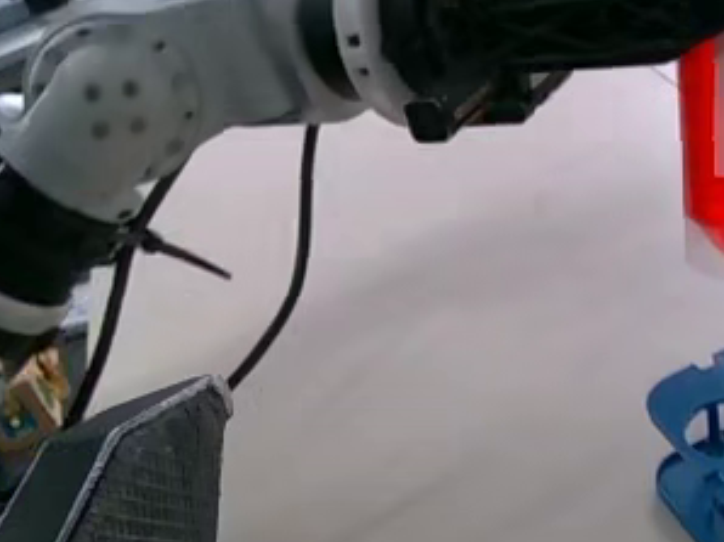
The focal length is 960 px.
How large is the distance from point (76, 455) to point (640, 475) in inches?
11.64

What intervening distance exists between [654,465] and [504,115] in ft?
0.46

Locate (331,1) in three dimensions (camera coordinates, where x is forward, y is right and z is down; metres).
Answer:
(0.308, -0.009, -0.084)

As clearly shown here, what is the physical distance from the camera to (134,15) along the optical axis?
0.32 meters

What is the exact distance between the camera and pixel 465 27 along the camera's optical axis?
0.29 meters

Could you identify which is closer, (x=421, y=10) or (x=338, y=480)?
(x=421, y=10)

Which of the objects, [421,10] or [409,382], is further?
[409,382]

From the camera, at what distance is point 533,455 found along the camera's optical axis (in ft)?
1.18

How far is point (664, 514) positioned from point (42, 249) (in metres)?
0.23

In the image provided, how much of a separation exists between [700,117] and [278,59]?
138 mm

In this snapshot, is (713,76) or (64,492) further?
(713,76)

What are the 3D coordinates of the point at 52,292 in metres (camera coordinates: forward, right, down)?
(0.346, -0.108, 0.008)

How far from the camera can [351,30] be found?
0.29 meters

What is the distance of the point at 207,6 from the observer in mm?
322

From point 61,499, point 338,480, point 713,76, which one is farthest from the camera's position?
point 338,480

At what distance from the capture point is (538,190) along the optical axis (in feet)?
1.74

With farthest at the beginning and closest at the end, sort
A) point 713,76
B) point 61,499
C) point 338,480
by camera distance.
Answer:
point 338,480
point 713,76
point 61,499

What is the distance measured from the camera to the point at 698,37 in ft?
0.85

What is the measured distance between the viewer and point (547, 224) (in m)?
0.50

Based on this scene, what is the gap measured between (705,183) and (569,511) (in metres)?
0.12

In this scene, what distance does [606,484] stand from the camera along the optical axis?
33.7 cm

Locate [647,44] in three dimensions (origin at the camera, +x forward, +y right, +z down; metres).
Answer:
(0.267, 0.080, -0.063)

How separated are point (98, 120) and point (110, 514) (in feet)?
0.87
